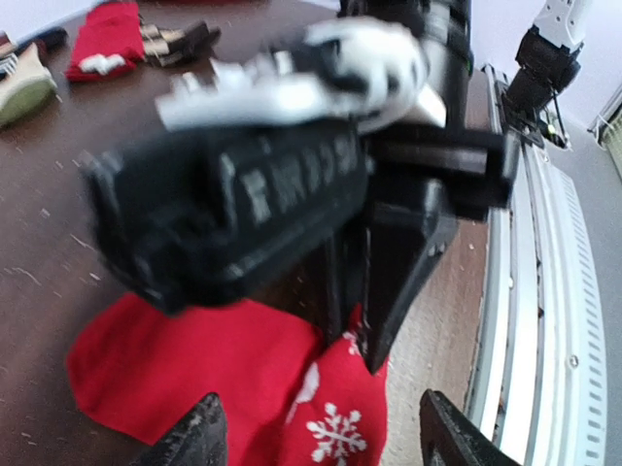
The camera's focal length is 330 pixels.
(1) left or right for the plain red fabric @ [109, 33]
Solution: Left.
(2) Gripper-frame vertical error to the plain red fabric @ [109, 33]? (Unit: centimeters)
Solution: 19.5 cm up.
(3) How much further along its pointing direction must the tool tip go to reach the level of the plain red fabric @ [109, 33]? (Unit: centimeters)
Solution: 28.8 cm.
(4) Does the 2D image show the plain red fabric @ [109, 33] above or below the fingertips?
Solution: Above.
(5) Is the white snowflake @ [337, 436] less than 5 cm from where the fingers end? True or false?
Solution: True.
